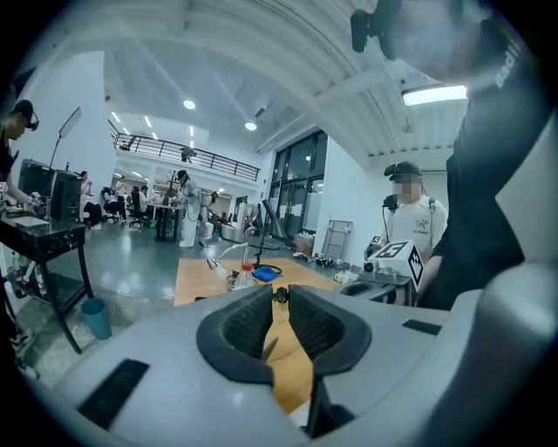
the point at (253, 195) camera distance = 22 feet
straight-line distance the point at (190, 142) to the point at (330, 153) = 19 feet
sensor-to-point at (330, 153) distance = 11 feet
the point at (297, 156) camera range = 17 feet
